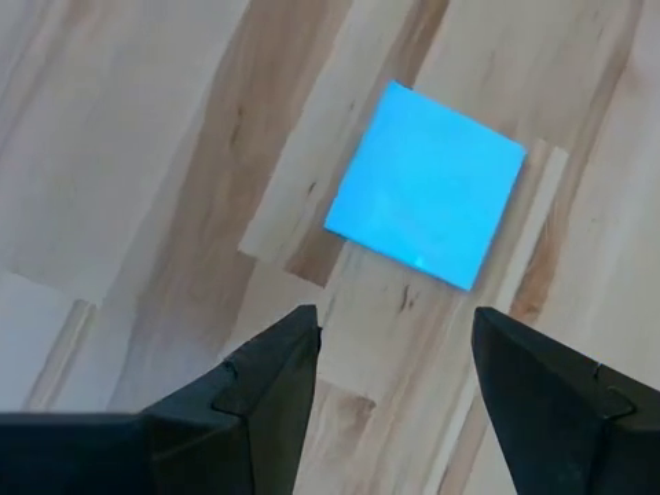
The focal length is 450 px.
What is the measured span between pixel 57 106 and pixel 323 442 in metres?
0.197

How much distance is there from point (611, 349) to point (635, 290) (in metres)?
0.034

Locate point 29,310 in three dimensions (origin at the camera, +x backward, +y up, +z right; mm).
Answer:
(-206, -28, -133)

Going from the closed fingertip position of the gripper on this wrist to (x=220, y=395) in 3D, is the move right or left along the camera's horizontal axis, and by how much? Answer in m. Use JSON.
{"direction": "left", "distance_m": 0.034}

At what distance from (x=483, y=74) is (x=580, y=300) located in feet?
0.414

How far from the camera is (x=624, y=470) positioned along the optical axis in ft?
0.171

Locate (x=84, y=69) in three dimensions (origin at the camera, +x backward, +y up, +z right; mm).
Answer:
(-213, 82, -112)

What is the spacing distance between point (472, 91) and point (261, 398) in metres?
0.204

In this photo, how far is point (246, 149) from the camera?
21.4 cm

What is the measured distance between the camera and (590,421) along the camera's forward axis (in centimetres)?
5.9

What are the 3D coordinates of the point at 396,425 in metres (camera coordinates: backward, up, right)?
(-0.211, -0.086, 0.032)

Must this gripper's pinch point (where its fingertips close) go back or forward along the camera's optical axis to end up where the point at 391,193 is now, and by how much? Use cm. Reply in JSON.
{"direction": "forward", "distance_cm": 10.2}

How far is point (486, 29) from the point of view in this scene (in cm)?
22.3

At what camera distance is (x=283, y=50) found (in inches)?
8.57

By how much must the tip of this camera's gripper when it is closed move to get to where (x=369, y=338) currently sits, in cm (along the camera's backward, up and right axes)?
(-10.5, -2.4, 0.1)

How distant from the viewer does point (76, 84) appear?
8.35 inches

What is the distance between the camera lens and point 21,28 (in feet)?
0.696

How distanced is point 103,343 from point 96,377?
16mm

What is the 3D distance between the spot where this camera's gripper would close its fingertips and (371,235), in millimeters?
104

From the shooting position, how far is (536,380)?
2.86 inches

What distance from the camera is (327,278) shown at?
21.3cm

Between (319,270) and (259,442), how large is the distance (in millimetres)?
152
